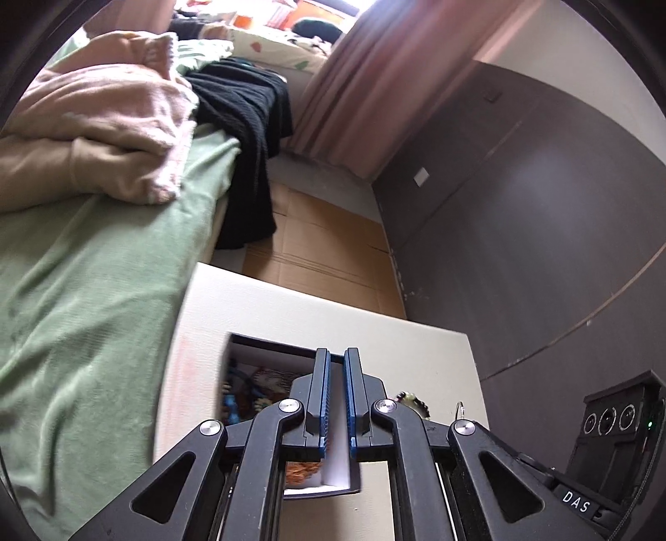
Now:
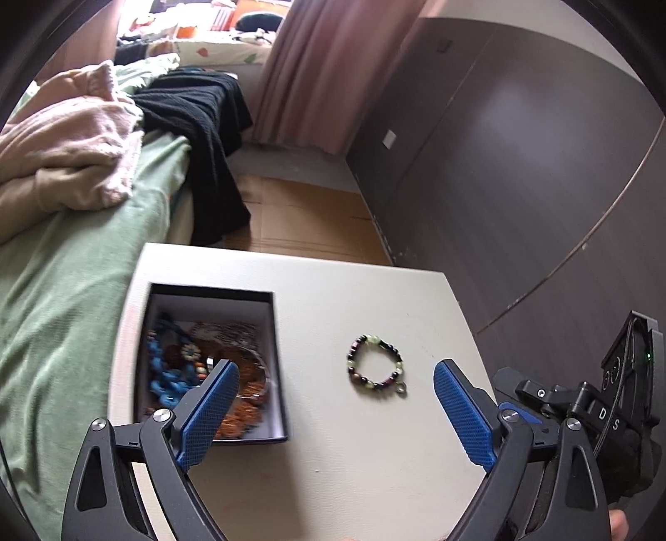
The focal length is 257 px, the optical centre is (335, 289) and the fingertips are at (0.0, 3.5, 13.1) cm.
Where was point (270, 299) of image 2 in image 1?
[341, 360]
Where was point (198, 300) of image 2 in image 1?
[267, 352]
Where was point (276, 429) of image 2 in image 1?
[337, 480]
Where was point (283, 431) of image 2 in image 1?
[349, 482]
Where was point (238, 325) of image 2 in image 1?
[293, 374]
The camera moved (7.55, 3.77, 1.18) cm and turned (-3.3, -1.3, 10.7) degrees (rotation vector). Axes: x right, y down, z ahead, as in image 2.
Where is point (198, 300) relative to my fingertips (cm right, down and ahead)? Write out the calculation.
In image 1: (267, 352)
Lens distortion: too large to triangulate
Depth by eye ≈ 18.5 cm
Right of the camera ≈ -10.9 cm
Down from the camera ≈ 0.9 cm
Offset = (right, down, depth) - fingertips = (-10.9, 0.9, 18.5) - (0.0, 3.5, 13.1) = (-10.9, -2.6, 5.4) cm
Is that point where the fingertips would close? no
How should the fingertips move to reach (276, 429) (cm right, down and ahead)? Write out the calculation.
In image 1: (337, 480)
Lens distortion: too large to triangulate
Depth by eye ≈ 16.1 cm
Right of the camera ≈ -4.2 cm
Down from the camera ≈ 10.1 cm
Offset = (right, down, depth) - fingertips = (-4.2, 10.1, 16.1) - (0.0, 3.5, 13.1) = (-4.2, 6.6, 3.0) cm
Is that point where the fingertips would close? no
